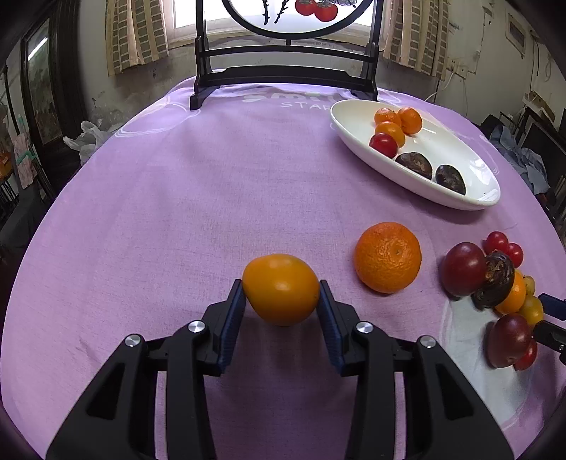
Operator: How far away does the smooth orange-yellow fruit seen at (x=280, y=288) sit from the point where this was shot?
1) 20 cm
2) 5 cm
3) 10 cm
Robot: 3) 10 cm
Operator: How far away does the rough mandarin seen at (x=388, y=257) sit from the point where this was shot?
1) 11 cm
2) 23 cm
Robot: 1) 11 cm
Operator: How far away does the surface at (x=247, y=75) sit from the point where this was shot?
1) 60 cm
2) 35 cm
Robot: 2) 35 cm
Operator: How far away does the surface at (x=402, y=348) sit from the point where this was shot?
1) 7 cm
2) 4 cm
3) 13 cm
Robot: 1) 7 cm
